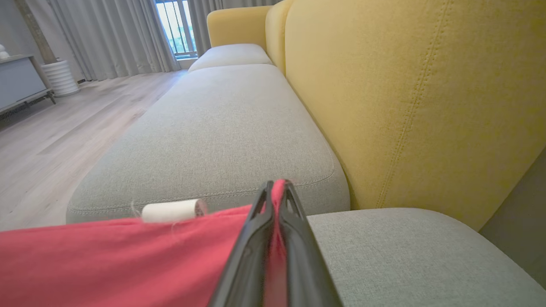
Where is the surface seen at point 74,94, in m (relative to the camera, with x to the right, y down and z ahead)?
(-2.318, -0.688, 2.458)

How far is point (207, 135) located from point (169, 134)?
96mm

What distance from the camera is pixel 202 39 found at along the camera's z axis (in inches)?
118.83

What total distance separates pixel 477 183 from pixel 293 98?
1.742 ft

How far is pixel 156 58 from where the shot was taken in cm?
308.6

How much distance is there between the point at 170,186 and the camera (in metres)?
0.375

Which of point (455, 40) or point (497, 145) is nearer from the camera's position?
point (455, 40)

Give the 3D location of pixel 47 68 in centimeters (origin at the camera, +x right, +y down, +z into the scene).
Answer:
(-240.8, -91.0, 222.2)

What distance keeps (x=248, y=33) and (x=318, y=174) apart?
7.346 ft

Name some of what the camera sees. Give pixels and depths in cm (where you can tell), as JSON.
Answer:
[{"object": "small white roll", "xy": [172, 210]}, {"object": "yellow backrest", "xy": [408, 105], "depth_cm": 29.3}]

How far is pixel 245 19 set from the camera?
217.3cm

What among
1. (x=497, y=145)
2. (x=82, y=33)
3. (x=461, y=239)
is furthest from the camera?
(x=82, y=33)

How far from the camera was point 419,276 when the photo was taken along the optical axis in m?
0.194

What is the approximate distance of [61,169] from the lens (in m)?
1.104

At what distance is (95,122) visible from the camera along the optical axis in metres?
1.638

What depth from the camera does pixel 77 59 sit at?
9.584 ft

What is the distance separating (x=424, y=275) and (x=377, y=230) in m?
0.066

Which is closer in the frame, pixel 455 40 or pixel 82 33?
pixel 455 40
